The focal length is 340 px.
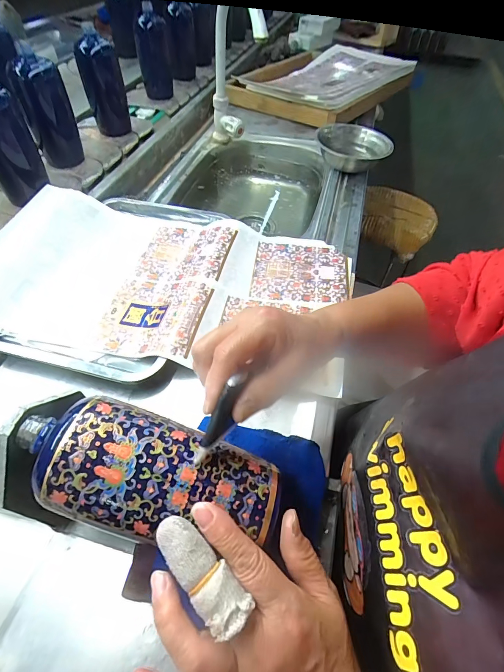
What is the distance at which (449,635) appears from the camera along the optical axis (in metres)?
0.18

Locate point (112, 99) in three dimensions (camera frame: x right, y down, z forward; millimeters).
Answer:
(-313, -529, 758)

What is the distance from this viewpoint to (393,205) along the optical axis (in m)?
1.12

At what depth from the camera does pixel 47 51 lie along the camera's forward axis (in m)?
1.11

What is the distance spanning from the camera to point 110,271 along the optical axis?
0.53 meters

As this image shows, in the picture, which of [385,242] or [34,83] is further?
[385,242]

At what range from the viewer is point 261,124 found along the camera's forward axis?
97.8cm

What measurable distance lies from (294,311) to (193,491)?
0.30 metres

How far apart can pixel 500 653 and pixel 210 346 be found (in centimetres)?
21.5

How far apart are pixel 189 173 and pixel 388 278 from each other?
2.159 ft

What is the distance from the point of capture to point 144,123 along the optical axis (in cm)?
85.1

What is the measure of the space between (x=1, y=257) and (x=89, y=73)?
50.7 centimetres

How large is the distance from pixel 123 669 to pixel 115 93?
95.4 centimetres

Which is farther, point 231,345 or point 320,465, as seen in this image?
point 320,465

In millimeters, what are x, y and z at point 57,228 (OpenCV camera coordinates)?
(-310, -172, 541)

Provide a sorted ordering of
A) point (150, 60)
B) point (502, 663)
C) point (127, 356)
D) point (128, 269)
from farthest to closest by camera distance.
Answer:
1. point (150, 60)
2. point (128, 269)
3. point (127, 356)
4. point (502, 663)

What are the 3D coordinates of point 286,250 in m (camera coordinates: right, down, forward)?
(0.056, -0.142, 0.561)

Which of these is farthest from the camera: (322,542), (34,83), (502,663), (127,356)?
(34,83)

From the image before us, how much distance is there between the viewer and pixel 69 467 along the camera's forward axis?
21.4 centimetres

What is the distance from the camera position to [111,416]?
238 mm

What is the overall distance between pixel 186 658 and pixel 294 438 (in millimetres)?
181

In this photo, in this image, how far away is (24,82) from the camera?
59.7cm

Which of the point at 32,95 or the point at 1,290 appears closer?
the point at 1,290
